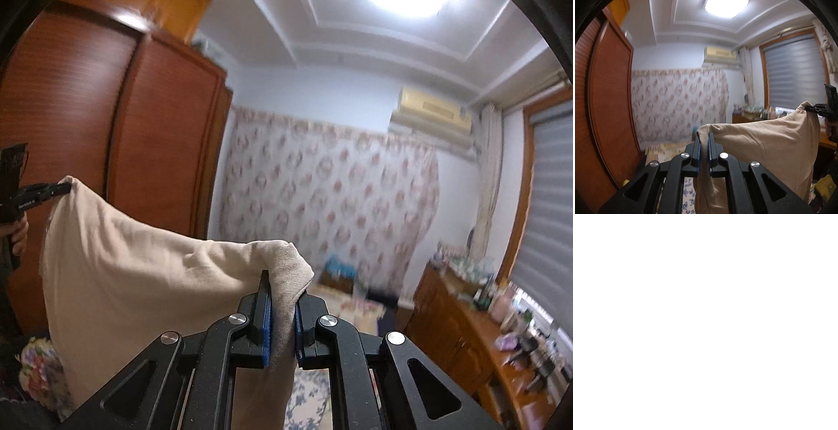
### Distance from camera to the beige garment @ (769, 145): does it exceed 0.2 meters? (Y/N)
N

### At what distance from the camera does the floral curtain @ (680, 105) appear?
approx. 2.11 meters

### In this picture, how far from the camera is pixel (695, 102)?
approx. 2.22 meters

### What's the depth to pixel (748, 62)?
approx. 2.19 meters

### For this image, determine the depth of pixel (710, 50).
approx. 2.05 meters

### Roughly how far is pixel (748, 62) from the floral curtain @ (680, 105) in the actual scene?
approx. 1.95 meters

